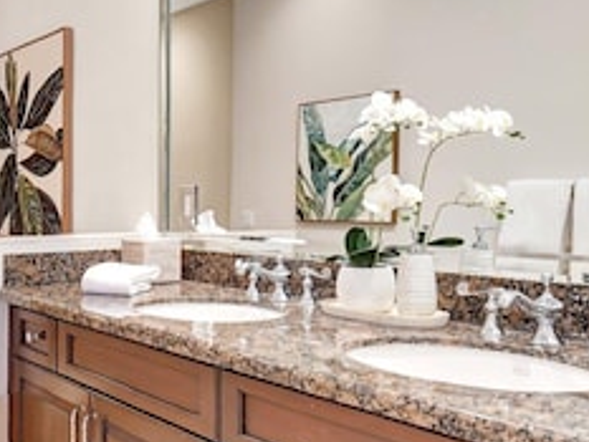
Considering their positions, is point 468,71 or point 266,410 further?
point 468,71

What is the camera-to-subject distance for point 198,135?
2.26m

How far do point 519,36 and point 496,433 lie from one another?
903mm

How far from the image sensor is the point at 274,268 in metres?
2.05

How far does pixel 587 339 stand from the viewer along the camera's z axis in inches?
57.5

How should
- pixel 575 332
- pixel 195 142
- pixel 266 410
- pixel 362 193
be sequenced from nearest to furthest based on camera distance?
1. pixel 266 410
2. pixel 575 332
3. pixel 362 193
4. pixel 195 142

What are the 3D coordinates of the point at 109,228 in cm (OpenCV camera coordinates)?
(-68, 3, 267)

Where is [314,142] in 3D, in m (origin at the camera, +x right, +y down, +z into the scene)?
(0.04, -0.20, 1.95)

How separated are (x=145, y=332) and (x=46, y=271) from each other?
2.51 ft

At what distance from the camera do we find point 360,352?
4.54 ft

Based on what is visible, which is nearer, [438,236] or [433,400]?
[433,400]

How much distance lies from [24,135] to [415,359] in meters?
2.32

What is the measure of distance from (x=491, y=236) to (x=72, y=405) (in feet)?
3.37

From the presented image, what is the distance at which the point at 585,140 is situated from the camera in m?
1.48

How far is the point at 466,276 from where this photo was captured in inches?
64.9

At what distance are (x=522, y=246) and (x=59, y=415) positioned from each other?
1.14 meters

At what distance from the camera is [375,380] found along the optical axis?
3.61 ft

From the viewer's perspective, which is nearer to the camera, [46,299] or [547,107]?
[547,107]

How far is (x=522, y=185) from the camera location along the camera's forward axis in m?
1.57

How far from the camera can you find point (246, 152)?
6.99 ft

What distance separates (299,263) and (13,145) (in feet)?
6.05

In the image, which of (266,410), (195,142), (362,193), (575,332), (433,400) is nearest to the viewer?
(433,400)

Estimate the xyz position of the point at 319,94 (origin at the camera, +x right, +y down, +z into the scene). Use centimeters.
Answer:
(5, -31, 192)
